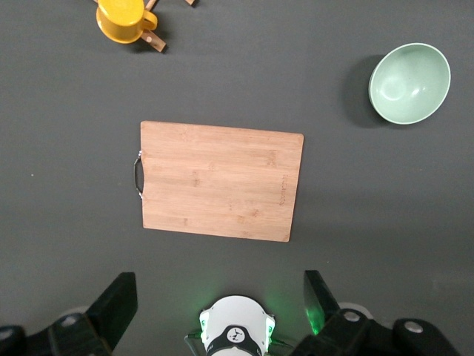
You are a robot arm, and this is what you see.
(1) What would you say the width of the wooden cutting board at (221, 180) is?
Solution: Approximately 32.6cm.
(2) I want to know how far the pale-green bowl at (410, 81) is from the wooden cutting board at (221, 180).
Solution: Approximately 40.9cm.
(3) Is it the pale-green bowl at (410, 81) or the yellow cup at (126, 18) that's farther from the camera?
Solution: The pale-green bowl.
